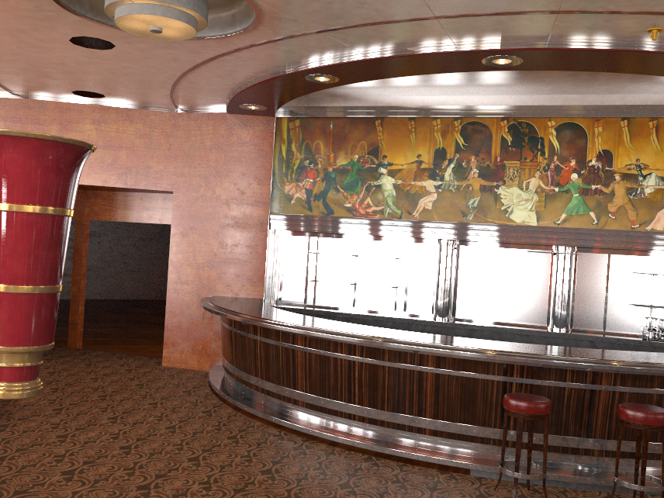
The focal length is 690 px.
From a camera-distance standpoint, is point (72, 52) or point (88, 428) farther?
point (72, 52)

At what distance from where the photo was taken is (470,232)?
341 inches

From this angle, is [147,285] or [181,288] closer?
[181,288]

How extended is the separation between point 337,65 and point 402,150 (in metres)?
2.53

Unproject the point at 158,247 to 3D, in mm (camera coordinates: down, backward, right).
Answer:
(-35, -20779, -5274)

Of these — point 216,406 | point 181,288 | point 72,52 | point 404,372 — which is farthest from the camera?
point 181,288

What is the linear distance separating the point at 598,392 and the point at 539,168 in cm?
361

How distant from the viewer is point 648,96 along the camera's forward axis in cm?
808

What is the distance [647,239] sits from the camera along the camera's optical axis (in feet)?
26.5

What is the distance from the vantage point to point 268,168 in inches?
371

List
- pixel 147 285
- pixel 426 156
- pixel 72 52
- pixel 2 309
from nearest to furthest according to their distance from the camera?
pixel 2 309, pixel 72 52, pixel 426 156, pixel 147 285

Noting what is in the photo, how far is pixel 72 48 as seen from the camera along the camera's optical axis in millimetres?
6798

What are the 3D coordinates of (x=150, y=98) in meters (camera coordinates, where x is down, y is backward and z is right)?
(-1.98, -9.01, -2.40)

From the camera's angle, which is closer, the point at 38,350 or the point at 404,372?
the point at 38,350

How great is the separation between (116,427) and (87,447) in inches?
26.0

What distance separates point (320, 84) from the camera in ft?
24.4

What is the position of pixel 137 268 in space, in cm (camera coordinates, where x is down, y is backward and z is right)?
(59, -2041, -581)

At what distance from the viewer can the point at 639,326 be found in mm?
8304

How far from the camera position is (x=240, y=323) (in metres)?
7.52

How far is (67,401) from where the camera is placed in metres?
7.15

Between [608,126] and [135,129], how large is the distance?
6131mm

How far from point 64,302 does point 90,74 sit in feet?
38.3

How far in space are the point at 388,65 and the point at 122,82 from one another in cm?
344
